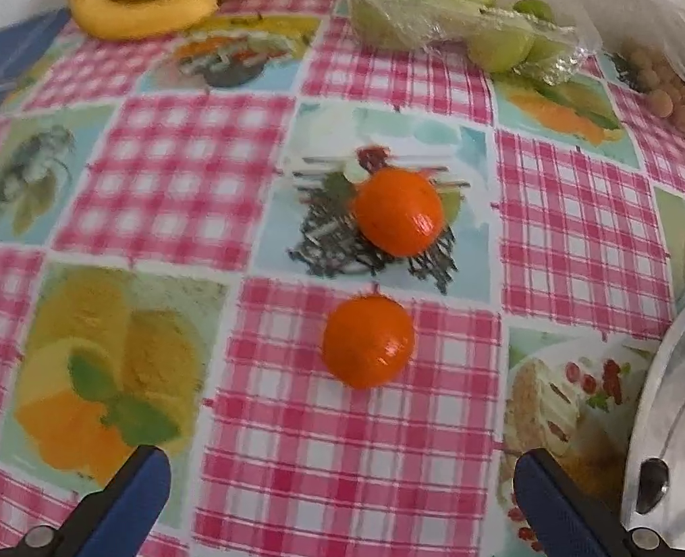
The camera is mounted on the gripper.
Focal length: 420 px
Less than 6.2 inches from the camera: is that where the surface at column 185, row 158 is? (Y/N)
N

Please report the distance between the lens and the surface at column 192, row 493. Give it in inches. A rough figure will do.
About 6 inches

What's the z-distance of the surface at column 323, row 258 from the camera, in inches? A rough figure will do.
About 8 inches

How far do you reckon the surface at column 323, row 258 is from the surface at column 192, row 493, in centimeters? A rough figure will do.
About 12 centimeters

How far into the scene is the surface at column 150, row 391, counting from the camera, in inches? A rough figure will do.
About 7 inches

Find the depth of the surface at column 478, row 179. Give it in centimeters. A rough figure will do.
About 22 centimeters

